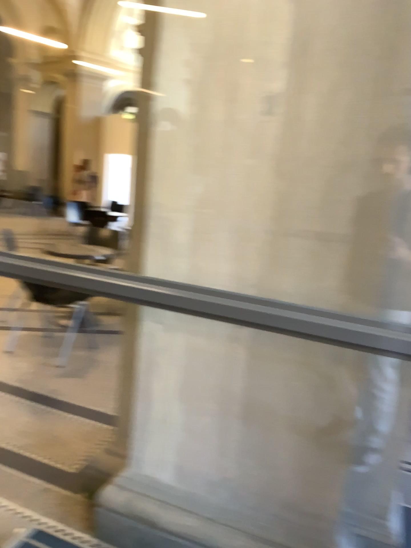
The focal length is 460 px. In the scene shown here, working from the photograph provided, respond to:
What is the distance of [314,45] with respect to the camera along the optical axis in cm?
140

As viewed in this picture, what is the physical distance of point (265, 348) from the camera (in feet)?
5.26

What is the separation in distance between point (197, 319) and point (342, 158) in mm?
737

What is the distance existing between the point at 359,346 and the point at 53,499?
167 cm

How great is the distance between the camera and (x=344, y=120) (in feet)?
4.62

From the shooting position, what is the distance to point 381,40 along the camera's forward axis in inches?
52.7

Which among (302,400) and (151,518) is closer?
(302,400)

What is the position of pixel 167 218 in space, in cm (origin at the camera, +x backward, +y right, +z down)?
(-167, -14, -20)

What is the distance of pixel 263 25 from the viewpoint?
57.1 inches

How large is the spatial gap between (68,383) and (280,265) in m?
2.17

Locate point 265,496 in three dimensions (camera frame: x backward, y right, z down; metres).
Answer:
(-1.69, 0.22, 0.82)

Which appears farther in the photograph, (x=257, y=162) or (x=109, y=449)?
(x=109, y=449)

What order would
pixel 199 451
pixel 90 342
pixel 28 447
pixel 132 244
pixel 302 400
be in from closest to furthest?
pixel 302 400 < pixel 199 451 < pixel 132 244 < pixel 28 447 < pixel 90 342

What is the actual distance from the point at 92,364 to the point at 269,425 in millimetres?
2158

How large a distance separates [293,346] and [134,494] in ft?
2.97

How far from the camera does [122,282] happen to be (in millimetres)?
1312

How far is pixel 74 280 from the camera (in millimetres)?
1371

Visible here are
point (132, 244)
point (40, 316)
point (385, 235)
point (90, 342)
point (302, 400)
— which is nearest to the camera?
point (385, 235)

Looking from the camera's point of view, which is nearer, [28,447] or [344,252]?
[344,252]

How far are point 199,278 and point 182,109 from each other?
1.93ft

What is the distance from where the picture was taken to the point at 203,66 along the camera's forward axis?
1538mm

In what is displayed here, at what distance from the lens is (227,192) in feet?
5.17

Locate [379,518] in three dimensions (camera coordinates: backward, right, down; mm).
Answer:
(-1723, 644, 918)
